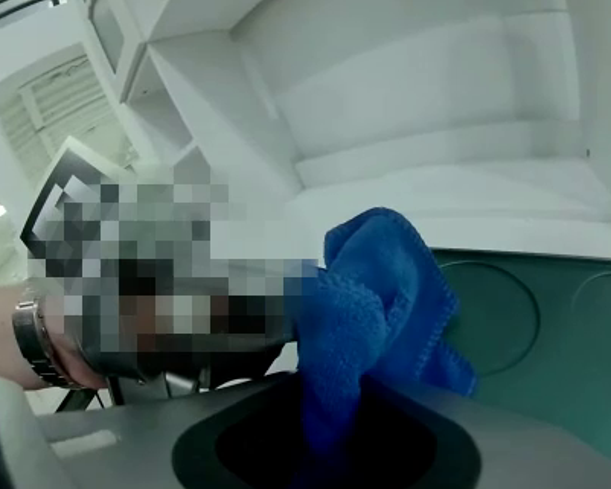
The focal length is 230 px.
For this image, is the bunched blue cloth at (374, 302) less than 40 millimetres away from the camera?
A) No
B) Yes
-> A) No
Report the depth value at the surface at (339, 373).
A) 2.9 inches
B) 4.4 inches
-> A) 2.9 inches
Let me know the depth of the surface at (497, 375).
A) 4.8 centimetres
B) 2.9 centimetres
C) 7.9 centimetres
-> C) 7.9 centimetres
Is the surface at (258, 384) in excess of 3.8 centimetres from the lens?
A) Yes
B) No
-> A) Yes
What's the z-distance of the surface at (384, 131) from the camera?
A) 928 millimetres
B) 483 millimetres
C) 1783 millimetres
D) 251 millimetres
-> B) 483 millimetres
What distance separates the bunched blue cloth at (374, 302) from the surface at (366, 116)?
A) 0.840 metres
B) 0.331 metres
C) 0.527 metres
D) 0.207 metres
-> C) 0.527 metres
